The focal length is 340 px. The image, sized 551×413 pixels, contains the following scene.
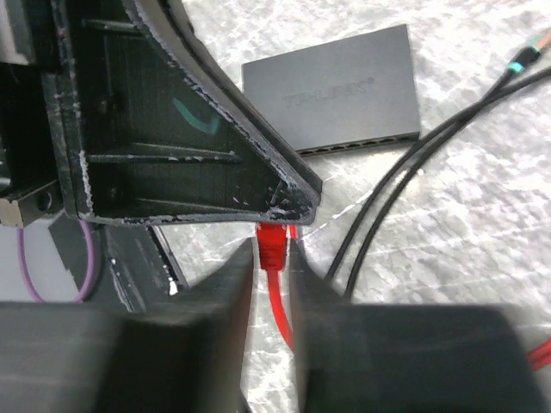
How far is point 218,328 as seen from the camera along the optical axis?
0.205 ft

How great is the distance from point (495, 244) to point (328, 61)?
8.42 inches

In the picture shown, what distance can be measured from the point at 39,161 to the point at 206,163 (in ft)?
0.17

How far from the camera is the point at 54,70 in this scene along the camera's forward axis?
0.09 m

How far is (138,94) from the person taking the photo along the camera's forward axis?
11.1 centimetres

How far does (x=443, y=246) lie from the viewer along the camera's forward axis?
28.5cm

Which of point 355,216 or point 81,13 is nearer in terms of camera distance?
point 81,13

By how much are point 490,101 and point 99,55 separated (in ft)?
0.95

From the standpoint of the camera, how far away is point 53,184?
10.9cm

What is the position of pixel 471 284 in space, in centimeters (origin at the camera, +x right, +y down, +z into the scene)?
(15.5, 6.5, 27.5)

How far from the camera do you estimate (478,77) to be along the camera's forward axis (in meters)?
0.29

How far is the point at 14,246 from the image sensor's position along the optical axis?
44.7 cm

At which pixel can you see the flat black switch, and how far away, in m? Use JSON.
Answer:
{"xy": [335, 89], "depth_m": 0.306}

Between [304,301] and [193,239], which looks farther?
[193,239]

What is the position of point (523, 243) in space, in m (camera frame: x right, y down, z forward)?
(0.192, 0.031, 0.267)

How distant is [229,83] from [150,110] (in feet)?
0.10

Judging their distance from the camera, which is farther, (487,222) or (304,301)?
(487,222)

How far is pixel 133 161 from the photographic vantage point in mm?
111

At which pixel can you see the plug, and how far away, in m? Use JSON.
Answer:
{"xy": [274, 237], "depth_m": 0.139}
